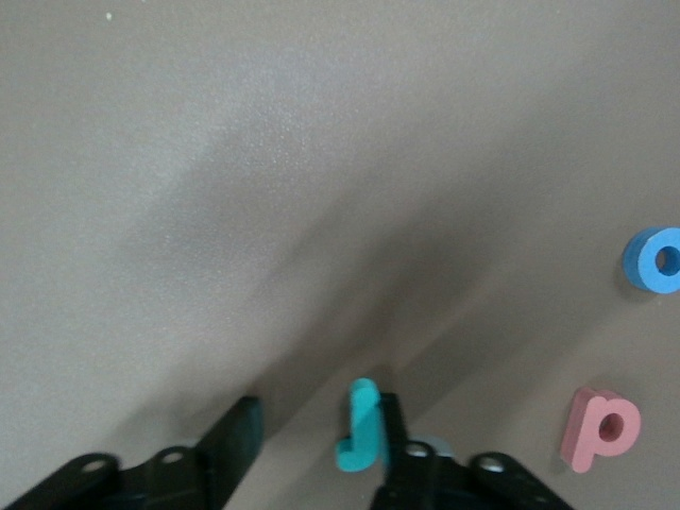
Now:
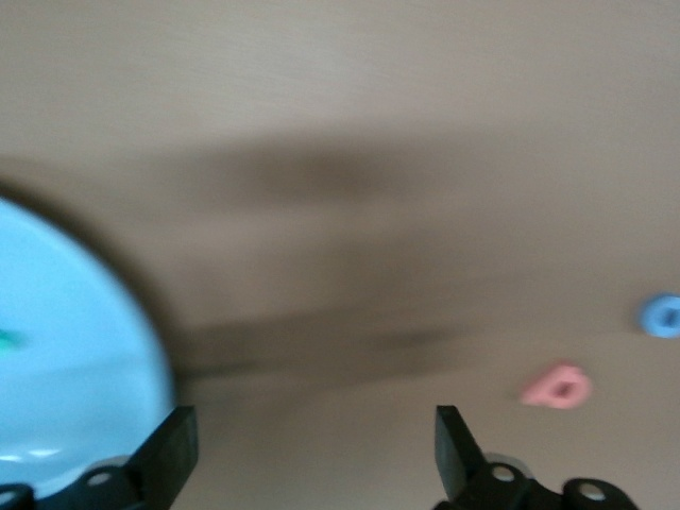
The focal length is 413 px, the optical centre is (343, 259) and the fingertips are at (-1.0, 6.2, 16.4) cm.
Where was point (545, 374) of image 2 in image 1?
[576, 418]
